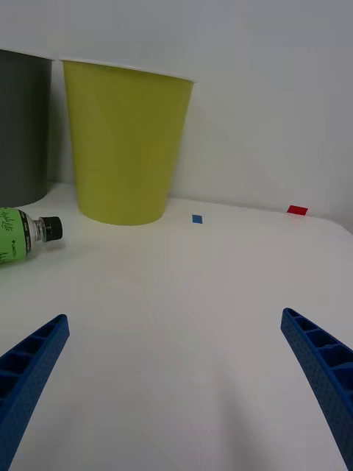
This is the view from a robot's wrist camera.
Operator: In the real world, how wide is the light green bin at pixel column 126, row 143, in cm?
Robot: ~16.9 centimeters
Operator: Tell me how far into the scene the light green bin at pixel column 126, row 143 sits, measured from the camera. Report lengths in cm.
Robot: ~40.9 centimeters
